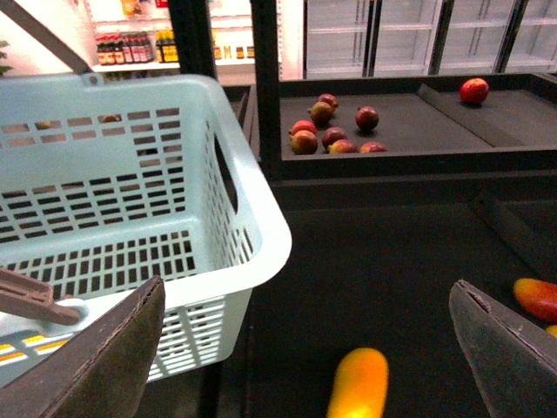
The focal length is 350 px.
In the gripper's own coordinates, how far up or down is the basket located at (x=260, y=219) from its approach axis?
In the gripper frame, the vertical correction needed to align with the basket located at (x=260, y=219) is 48 millimeters down.
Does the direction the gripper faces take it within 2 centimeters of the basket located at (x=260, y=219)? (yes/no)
no
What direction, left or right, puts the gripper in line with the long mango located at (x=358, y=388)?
Relative to my fingers, the long mango located at (x=358, y=388) is on my right.
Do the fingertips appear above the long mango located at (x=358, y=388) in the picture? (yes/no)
Yes.
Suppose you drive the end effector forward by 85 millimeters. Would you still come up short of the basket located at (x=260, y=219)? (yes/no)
yes
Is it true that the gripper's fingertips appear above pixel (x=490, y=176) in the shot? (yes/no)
No.
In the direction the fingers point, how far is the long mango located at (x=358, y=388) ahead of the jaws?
Only counting the approach direction, the long mango located at (x=358, y=388) is forward of the fingertip plane by 163 millimeters.
